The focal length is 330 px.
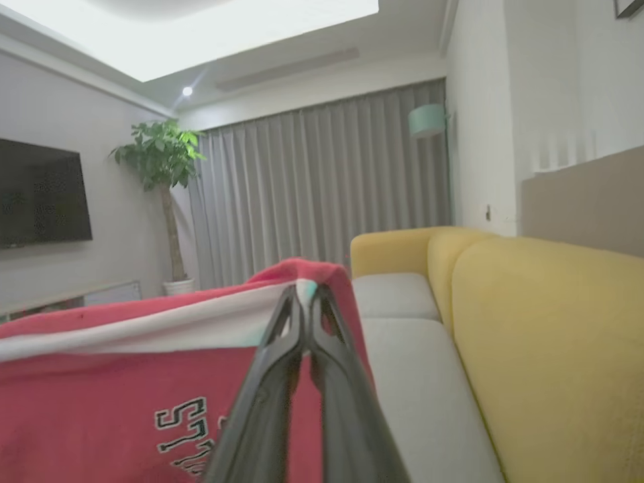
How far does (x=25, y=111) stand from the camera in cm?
228.3

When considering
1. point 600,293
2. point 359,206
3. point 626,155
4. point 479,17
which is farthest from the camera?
point 359,206

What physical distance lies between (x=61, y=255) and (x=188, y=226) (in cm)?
168.6

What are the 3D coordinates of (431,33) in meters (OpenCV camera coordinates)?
(0.981, -1.868, 3.138)

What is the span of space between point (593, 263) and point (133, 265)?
338.8 centimetres

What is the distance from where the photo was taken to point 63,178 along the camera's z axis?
95.52 inches

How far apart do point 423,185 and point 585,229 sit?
103.37 inches

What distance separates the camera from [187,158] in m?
3.375

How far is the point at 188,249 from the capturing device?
3.939 meters

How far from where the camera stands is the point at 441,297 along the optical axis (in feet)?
5.062

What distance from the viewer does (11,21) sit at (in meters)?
2.085

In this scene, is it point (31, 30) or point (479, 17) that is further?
point (31, 30)

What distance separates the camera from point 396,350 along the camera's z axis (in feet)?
3.441

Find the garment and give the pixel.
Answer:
[74,402]

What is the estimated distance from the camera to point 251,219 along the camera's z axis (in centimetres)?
397.5

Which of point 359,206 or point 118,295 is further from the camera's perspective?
point 359,206

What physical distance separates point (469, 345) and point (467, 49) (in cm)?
212.6

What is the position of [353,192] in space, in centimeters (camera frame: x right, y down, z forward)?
(33.6, -53.2, 368.8)
